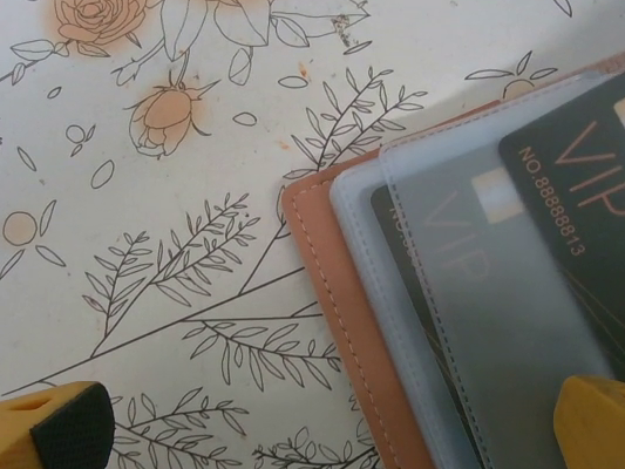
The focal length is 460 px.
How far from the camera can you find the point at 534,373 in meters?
0.095

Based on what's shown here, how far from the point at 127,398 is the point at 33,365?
0.085 feet

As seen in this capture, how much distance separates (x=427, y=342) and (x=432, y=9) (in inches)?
3.34

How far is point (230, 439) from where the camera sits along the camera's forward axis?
0.110 meters

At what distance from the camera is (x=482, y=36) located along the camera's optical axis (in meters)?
0.117

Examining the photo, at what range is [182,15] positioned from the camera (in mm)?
125

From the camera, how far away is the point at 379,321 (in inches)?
4.06

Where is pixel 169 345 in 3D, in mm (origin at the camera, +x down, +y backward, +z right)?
(27, -114, -35)

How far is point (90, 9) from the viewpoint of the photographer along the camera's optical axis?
5.02 inches

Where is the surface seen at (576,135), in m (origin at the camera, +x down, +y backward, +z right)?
(-0.021, -0.095, 0.056)

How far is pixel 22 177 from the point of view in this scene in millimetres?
123

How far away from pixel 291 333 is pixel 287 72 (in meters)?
0.067

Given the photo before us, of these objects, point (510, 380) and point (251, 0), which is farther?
point (251, 0)

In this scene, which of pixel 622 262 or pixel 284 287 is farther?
pixel 284 287

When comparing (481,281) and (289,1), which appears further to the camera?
(289,1)

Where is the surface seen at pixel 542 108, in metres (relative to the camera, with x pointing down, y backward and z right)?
(-0.029, -0.104, 0.053)

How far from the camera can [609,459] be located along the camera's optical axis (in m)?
0.077

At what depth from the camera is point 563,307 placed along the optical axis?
0.312 ft

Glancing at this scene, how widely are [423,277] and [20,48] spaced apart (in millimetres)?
124
